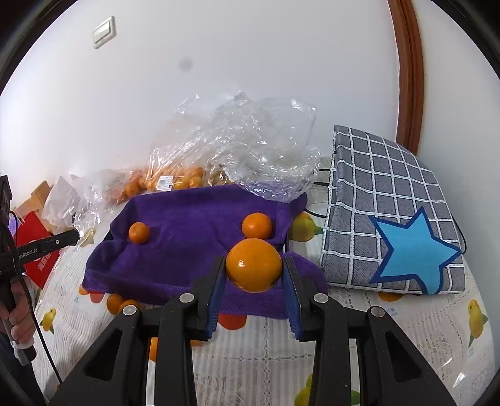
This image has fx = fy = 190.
(1) Filling the blank in 'the blue star is to the ___ of the orange at 252,262', which word makes it false, left or right? Format: JSON
Solution: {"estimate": "left"}
(2) To correct an aim that landed on the orange at 252,262 when the blue star was the target, which way in the image should it move, right or left? Format: JSON
Solution: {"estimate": "right"}
